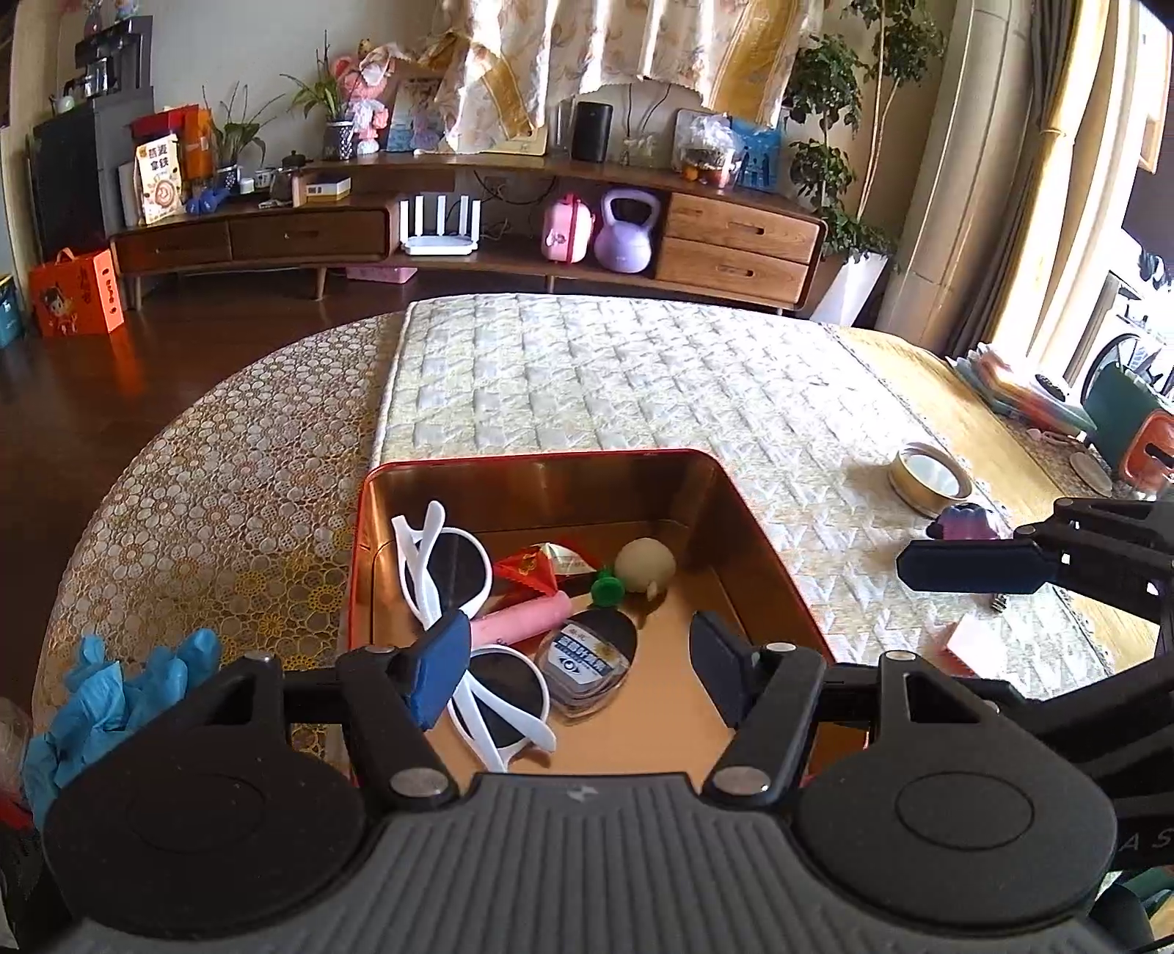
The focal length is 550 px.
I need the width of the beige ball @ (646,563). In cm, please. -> 3.0 centimetres.
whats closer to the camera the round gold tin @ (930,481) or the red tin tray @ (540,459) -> The red tin tray.
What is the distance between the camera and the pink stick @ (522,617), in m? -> 0.242 metres.
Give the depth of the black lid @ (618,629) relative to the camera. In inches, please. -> 9.7 inches.
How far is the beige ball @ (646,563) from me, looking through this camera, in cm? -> 27.0 centimetres.
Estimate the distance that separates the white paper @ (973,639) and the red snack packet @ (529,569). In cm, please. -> 27.5 centimetres.
